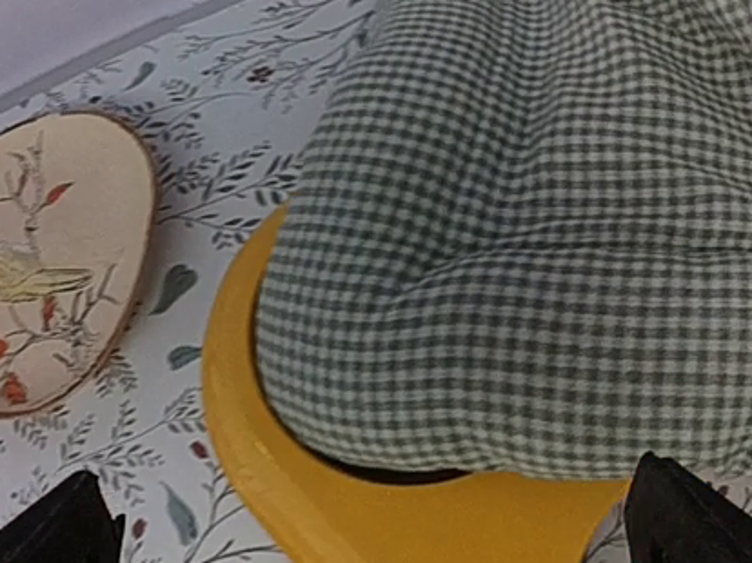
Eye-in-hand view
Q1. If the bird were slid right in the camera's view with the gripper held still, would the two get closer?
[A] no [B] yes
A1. [B]

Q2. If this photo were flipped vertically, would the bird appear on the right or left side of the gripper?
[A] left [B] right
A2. [A]

